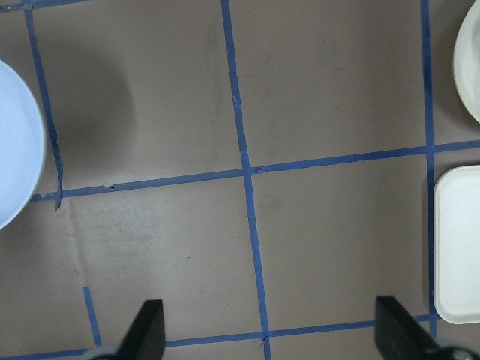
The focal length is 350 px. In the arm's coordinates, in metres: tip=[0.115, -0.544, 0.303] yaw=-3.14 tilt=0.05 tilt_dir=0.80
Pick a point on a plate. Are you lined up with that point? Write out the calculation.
Plate: pixel (22, 130)
Spot straight below the gripper: (258, 194)
Error right in the picture ≈ -0.299 m
Error up in the picture ≈ 0.088 m
Picture right, in the arm's axes = (cos(yaw), sin(yaw)) = (cos(-3.14), sin(-3.14)) = (-1.000, -0.002)
Picture up, in the arm's axes = (-sin(yaw), cos(yaw)) = (0.002, -1.000)
Move = error right × picture right + error up × picture up = -0.299 × (-1.000, -0.002) + 0.088 × (0.002, -1.000) = (0.299, -0.087) m
New position = tip + move = (0.115, -0.544) + (0.299, -0.087) = (0.414, -0.631) m
Length of the move = √(0.299² + (-0.087)²) = 0.311 m
Lined up (within 0.02 m)? 0.311 ≥ 0.02, so no
